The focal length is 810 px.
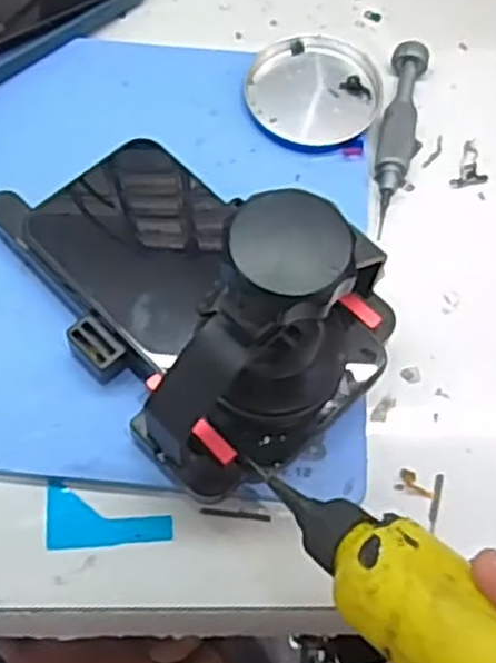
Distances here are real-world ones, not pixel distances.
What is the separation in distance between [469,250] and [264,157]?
10.3 cm

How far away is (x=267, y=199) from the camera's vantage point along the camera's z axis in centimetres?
23.9

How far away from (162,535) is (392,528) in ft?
0.355

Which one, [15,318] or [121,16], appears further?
[121,16]

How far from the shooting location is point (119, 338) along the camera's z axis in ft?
1.025

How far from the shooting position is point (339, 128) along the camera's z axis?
38.3 cm

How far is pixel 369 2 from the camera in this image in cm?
43.1

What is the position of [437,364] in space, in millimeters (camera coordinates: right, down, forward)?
(80, 14, 345)

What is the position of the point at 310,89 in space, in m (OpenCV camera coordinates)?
(0.030, -0.117, 0.391)

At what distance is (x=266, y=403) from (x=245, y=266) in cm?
7.9

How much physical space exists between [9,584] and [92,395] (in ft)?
0.254

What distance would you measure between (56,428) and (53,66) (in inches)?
7.33

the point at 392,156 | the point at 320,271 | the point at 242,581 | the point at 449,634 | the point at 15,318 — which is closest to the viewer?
the point at 449,634

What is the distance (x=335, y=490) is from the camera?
0.312 metres

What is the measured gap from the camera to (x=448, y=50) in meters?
0.420

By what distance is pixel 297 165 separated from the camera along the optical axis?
375 millimetres

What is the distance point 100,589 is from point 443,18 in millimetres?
331

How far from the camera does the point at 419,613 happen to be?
0.212 meters

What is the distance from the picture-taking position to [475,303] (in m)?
0.360

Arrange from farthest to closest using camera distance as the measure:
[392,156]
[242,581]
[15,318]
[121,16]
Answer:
[121,16], [392,156], [15,318], [242,581]

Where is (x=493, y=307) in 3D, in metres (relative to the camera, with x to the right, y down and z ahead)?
(0.108, -0.011, 0.360)

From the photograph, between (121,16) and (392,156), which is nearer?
(392,156)

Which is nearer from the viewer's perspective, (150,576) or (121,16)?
(150,576)
